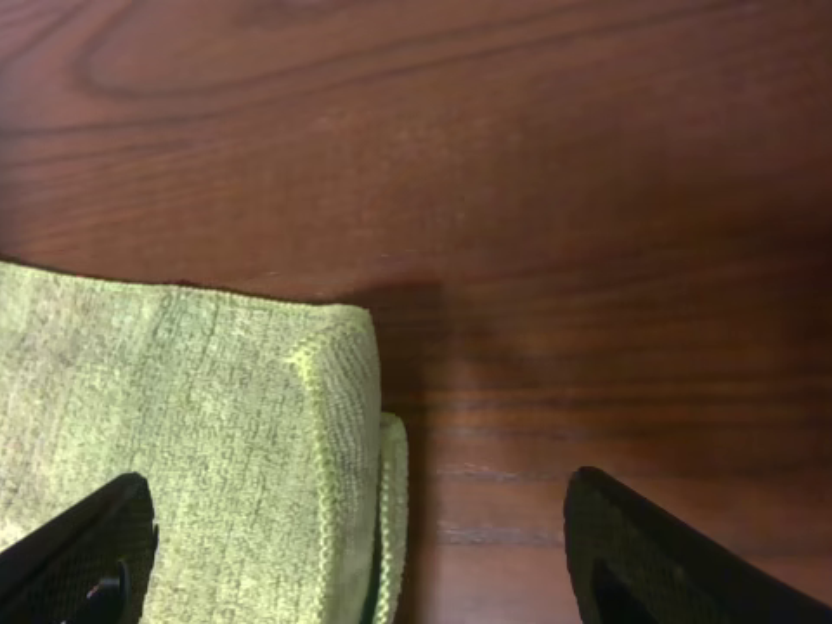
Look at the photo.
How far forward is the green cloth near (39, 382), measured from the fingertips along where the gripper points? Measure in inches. About 4.9in
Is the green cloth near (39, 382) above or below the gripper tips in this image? Above
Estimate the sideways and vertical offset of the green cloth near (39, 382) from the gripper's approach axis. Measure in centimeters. 12.8cm to the left and 5.1cm down
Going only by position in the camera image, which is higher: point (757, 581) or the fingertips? The fingertips
